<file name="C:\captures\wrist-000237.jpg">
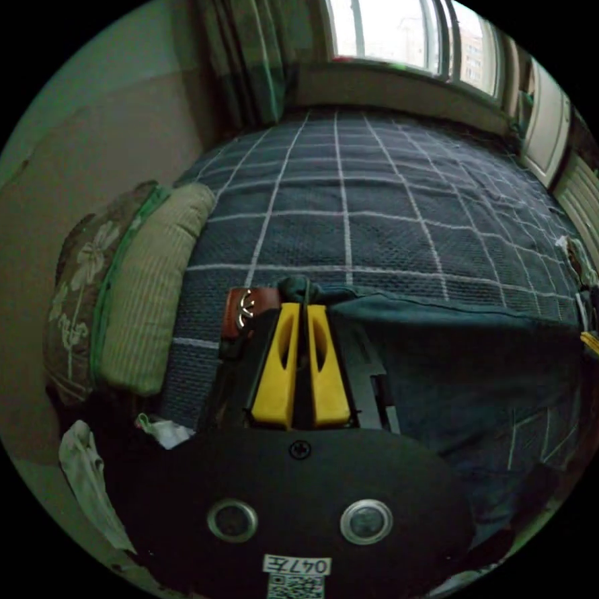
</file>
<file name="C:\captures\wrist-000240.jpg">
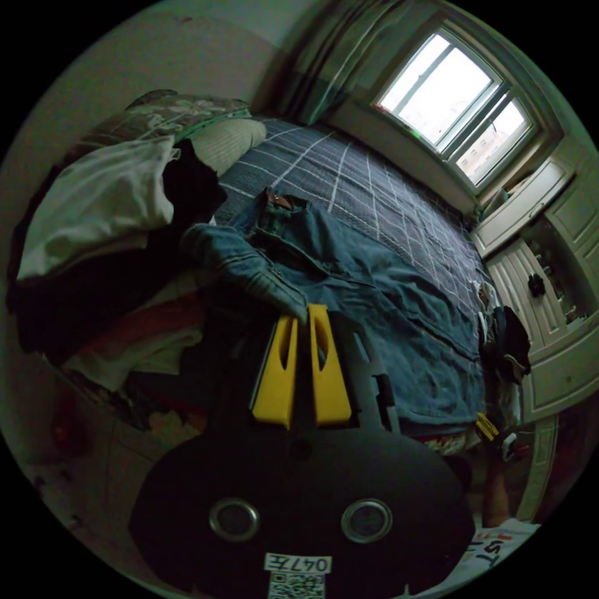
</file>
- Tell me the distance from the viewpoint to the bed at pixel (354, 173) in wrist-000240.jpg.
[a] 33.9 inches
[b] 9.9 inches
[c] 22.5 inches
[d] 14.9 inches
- a
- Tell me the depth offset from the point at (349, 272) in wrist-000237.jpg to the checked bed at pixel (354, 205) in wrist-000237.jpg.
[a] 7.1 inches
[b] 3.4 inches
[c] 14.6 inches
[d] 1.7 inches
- b
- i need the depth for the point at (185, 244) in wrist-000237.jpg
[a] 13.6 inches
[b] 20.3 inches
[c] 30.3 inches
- a
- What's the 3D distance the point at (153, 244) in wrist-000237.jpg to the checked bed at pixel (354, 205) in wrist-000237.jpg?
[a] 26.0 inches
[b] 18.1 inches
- b
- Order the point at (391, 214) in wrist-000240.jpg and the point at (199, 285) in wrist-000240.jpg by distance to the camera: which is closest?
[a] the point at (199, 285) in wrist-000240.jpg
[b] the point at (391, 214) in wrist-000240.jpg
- a
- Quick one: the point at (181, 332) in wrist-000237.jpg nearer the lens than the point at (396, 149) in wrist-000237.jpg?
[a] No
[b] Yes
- b
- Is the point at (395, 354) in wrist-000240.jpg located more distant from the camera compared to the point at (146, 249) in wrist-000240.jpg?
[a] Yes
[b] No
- a
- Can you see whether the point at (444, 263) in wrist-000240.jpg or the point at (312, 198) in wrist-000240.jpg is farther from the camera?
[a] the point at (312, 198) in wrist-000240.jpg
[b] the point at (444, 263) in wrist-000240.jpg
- b
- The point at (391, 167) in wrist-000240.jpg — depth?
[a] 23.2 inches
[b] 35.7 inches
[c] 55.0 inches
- c
